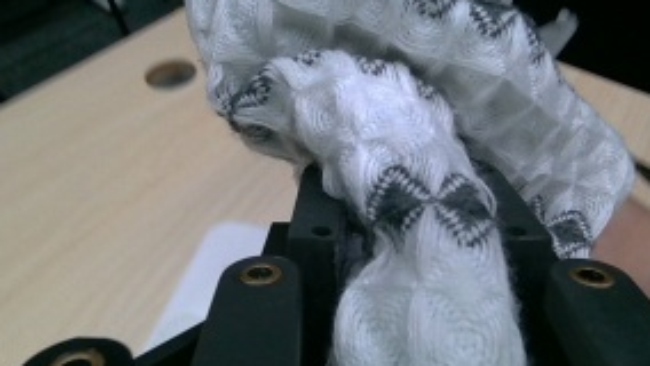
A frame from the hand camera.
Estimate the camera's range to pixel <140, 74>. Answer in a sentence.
In camera coordinates, pixel <140, 74> has a depth of 490 millimeters.
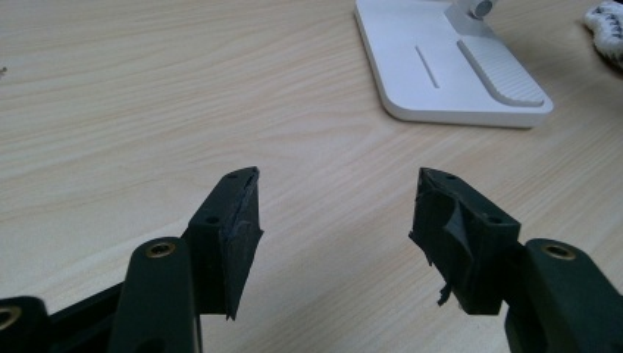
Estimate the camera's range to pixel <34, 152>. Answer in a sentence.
In camera coordinates, pixel <34, 152> has a depth of 165 millimeters.
